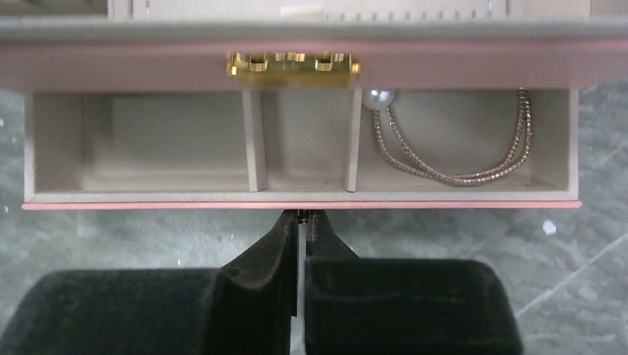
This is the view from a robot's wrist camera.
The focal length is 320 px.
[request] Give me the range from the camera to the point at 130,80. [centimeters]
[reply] About 10.8 centimeters from the camera.
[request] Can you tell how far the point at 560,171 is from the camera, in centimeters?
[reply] Somewhere near 12.8 centimeters.
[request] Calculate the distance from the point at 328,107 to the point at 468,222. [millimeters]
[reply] The distance is about 92 millimeters.
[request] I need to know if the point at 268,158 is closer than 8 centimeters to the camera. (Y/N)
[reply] N
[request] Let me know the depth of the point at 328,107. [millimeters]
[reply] The point at 328,107 sits about 146 millimeters away.
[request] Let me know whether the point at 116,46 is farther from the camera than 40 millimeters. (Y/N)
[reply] Y
